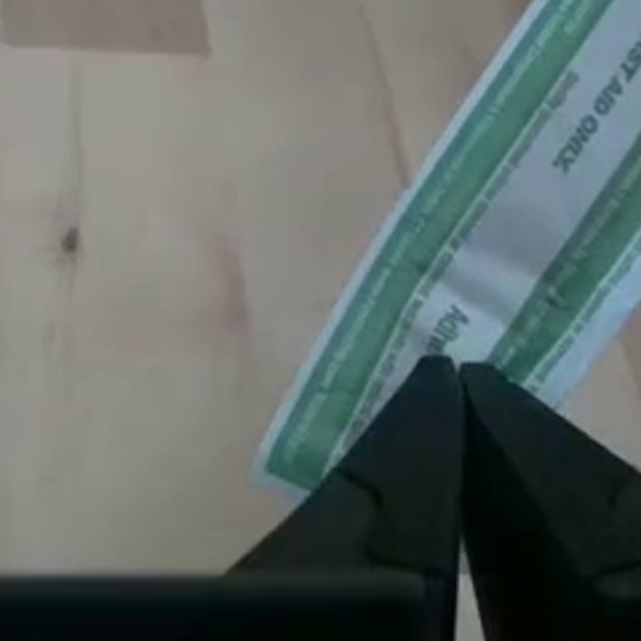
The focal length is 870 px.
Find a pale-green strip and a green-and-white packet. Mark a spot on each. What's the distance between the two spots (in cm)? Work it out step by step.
Pale-green strip: pixel (455, 185), depth ≈ 11.8 cm
Green-and-white packet: pixel (636, 81), depth ≈ 11.0 cm
Difference across the image ≈ 2.6 cm
Depth difference = 11.8 - 11.0 = 0.8 cm
Straight-line distance = sqrt(difference across the image^2 + depth difference^2) = sqrt(2.6^2 + 0.8^2) = 2.7 cm
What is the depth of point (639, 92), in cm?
11.0
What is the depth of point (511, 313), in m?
0.115
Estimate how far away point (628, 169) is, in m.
0.111
